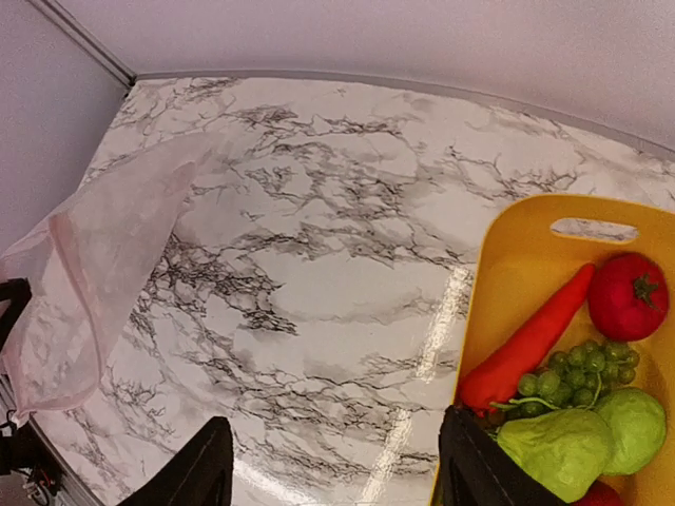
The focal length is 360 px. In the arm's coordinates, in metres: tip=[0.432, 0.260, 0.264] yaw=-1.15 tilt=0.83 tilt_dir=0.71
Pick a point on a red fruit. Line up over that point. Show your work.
Red fruit: pixel (629, 305)
Spot straight below the gripper: (411, 387)
Gap right in the image ≈ 0.194 m
Gap up in the image ≈ 0.046 m
Image right, in the arm's axes = (cos(yaw), sin(yaw)) = (cos(-1.15), sin(-1.15)) = (0.408, -0.913)
Image up, in the arm's axes = (-sin(yaw), cos(yaw)) = (0.913, 0.408)
Move = gap right × image right + gap up × image up = 0.194 × (0.408, -0.913) + 0.046 × (0.913, 0.408) = (0.121, -0.158) m
New position = tip + move = (0.432, 0.260) + (0.121, -0.158) = (0.553, 0.102) m
Length of the move = √(0.121² + (-0.158)²) = 0.199 m
Lined up before the move (within 0.02 m)? 0.199 ≥ 0.02, so no
